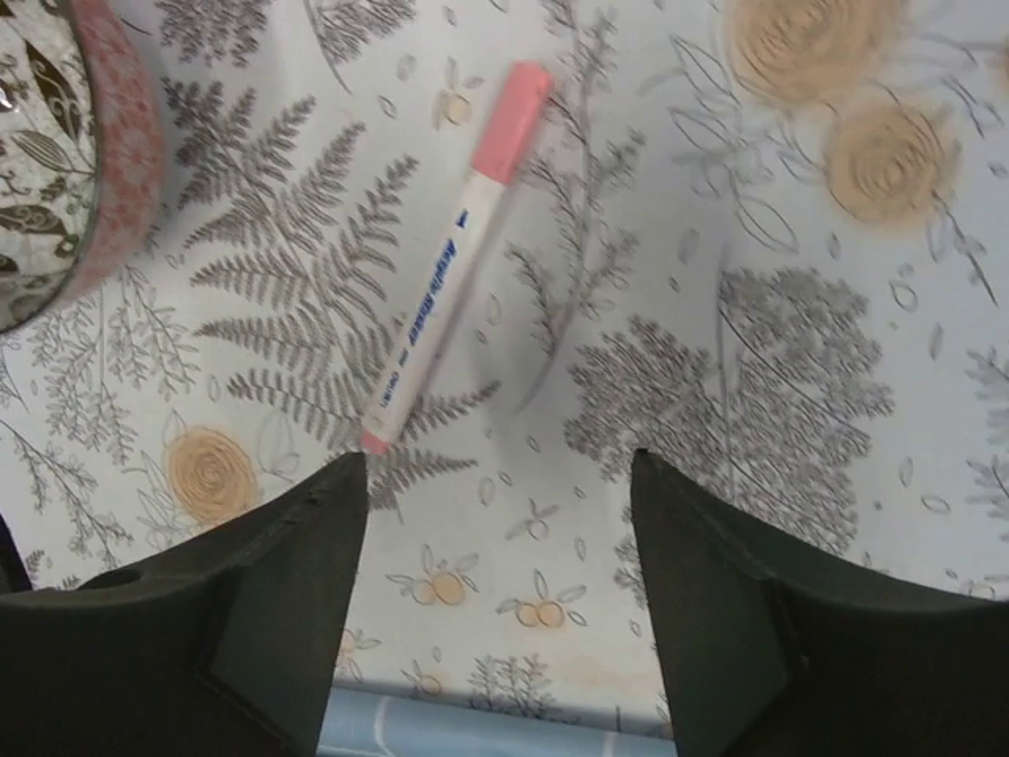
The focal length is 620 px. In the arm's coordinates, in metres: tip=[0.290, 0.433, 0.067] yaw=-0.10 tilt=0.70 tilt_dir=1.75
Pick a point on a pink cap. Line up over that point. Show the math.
Pink cap: pixel (514, 101)
Spot straight below the gripper: (534, 416)
Gap right in the picture ≈ -0.006 m
Gap up in the picture ≈ 0.091 m
Picture right, in the arm's axes = (cos(yaw), sin(yaw)) = (cos(-0.10), sin(-0.10)) = (0.995, -0.100)
Picture up, in the arm's axes = (-sin(yaw), cos(yaw)) = (0.100, 0.995)
Move = gap right · picture right + gap up · picture up = -0.006 · (0.995, -0.100) + 0.091 · (0.100, 0.995) = (0.003, 0.091) m
Goal = tip + move = (0.290, 0.433) + (0.003, 0.091) = (0.293, 0.524) m
Distance to move = √(0.003² + 0.091²) = 0.091 m
Lined up before moving (within 0.02 m)? 0.091 ≥ 0.02, so no
